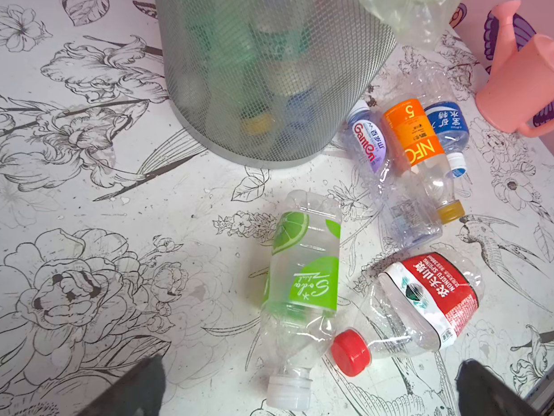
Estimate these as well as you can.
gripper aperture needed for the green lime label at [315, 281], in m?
0.036
